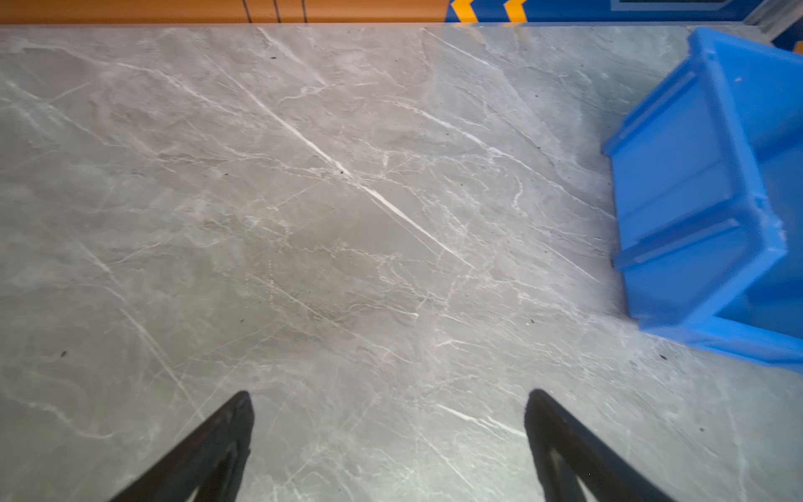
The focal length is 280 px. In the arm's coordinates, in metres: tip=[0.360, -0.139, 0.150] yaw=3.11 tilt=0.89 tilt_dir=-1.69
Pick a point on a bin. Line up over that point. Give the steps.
Bin: at (696, 195)
Where the gripper would land: (372, 393)
Gap right in the picture ≈ 0.242 m
Gap up in the picture ≈ 0.127 m
Picture right, in the arm's axes = (cos(yaw), sin(yaw)) = (cos(3.11), sin(3.11)) = (-1.000, 0.032)
Picture up, in the arm's axes = (-sin(yaw), cos(yaw)) = (-0.032, -1.000)
Move = gap right * picture right + gap up * picture up = 0.242 * (-1.000, 0.032) + 0.127 * (-0.032, -1.000) = (-0.246, -0.119) m
Target = tip + move = (0.360, -0.139) + (-0.246, -0.119) = (0.114, -0.258) m
Length of the move = sqrt((-0.246)^2 + (-0.119)^2) = 0.273 m
Already lined up (within 0.02 m)? 0.273 >= 0.02, so no
